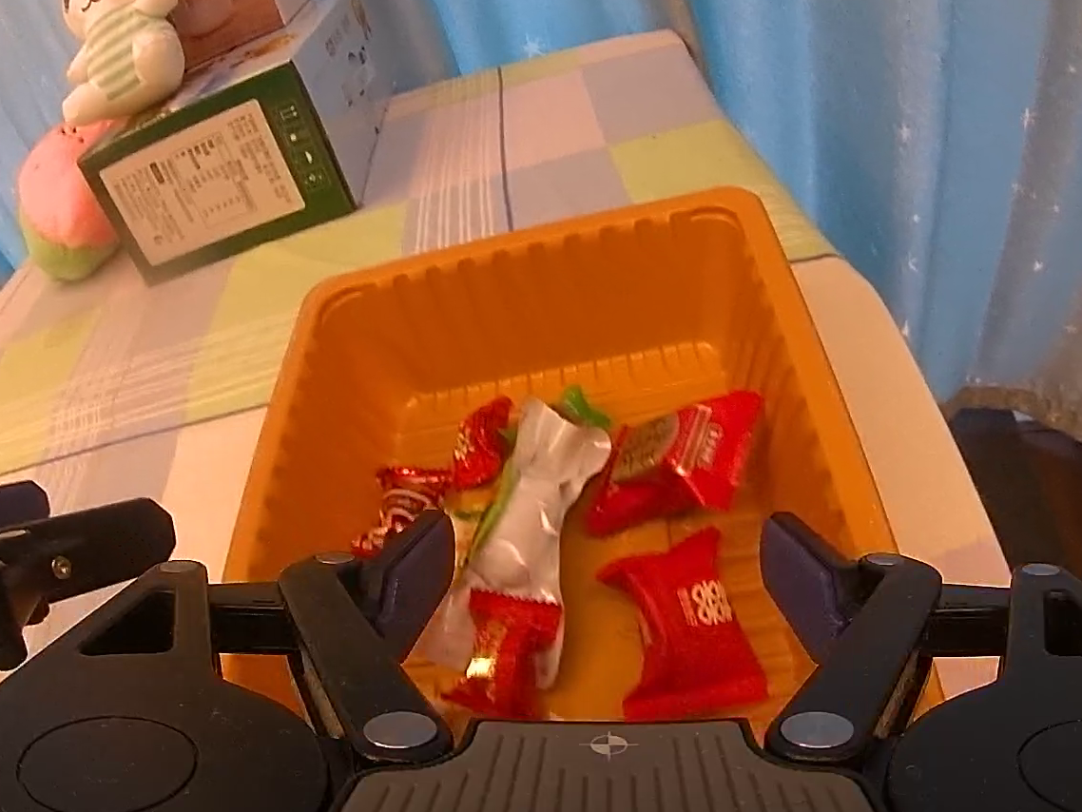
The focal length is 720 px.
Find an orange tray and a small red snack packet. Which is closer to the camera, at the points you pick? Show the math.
Orange tray: pixel (659, 308), depth: about 33.2 cm
Small red snack packet: pixel (675, 462), depth: about 24.4 cm
Compare the depths: 24.4 < 33.2
Answer: small red snack packet
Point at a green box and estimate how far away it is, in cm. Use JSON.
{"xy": [263, 145], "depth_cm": 45.4}
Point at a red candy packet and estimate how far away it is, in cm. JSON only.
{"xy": [512, 629], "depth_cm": 23.5}
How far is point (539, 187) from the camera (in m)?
0.469
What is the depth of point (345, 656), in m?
0.069
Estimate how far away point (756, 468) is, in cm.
27.6
